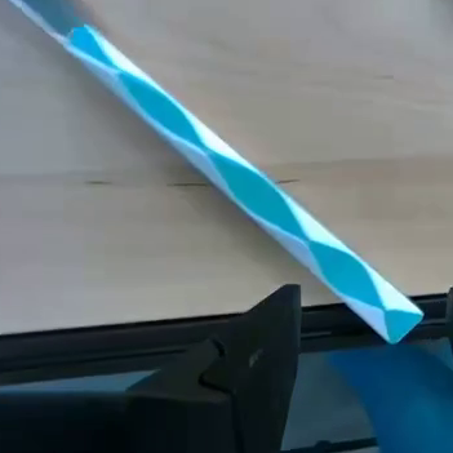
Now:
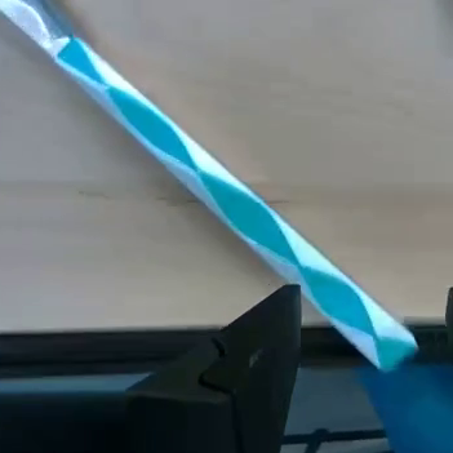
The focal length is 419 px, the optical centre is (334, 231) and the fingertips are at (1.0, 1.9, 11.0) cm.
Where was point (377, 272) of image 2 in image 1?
[381, 246]
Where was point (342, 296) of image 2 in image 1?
[353, 270]
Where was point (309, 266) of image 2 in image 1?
[320, 242]
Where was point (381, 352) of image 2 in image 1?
[389, 325]
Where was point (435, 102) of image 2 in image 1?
[430, 77]
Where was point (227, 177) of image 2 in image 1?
[236, 157]
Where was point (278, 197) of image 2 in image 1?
[287, 176]
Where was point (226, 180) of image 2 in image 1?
[236, 160]
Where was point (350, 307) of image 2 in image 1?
[360, 281]
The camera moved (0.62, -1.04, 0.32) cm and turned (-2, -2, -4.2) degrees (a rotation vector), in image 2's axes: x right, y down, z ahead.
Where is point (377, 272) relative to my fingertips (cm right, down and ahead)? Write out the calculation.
Same point in image 1: (381, 246)
Lens distortion: small
Corrected for the turn = (381, 246) rotated by (2, 2, 4.2) degrees = (395, 235)
Parallax in y = 235 - 272 = -37 px
Pixels from centre = 235 - 231 = 4 px
Depth = (focal length * move down - pixels from centre * move ahead) / parallax = (419 * (-1.04) - 4 * 0.32) / (-37) = (-435.76 - 1.28) / (-37) = -437.04 / (-37) = 11.8 cm
Right of the camera = (x - centre x) * depth / focal length = (377 - 334) * 11.8 / 419 = 1.2 cm
Down from the camera = (y - centre y) * depth / focal length = (272 - 231) * 11.8 / 419 = 1.2 cm
From the fingertips = (right, down, depth) - fingertips = (1.2, 1.2, 11.8) - (1.0, 1.9, 11.0) = (0.2, -0.7, 0.8) cm
Between the fingers? maybe
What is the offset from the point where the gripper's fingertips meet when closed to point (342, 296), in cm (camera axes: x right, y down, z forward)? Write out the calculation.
Same point in image 1: (353, 270)
Lens distortion: small
Corrected for the turn = (353, 270) rotated by (2, 2, 4.2) degrees = (365, 257)
Parallax in y = 257 - 296 = -39 px
Pixels from centre = 257 - 231 = 26 px
Depth = (focal length * move down - pixels from centre * move ahead) / parallax = (419 * (-1.04) - 26 * 0.32) / (-39) = (-435.76 - 8.32) / (-39) = -444.08 / (-39) = 11.4 cm
Right of the camera = (x - centre x) * depth / focal length = (342 - 334) * 11.4 / 419 = 0.2 cm
Down from the camera = (y - centre y) * depth / focal length = (296 - 231) * 11.4 / 419 = 1.8 cm
From the fingertips = (right, down, depth) - fingertips = (0.2, 1.8, 11.4) - (1.0, 1.9, 11.0) = (-0.8, -0.1, 0.4) cm
Between the fingers? yes
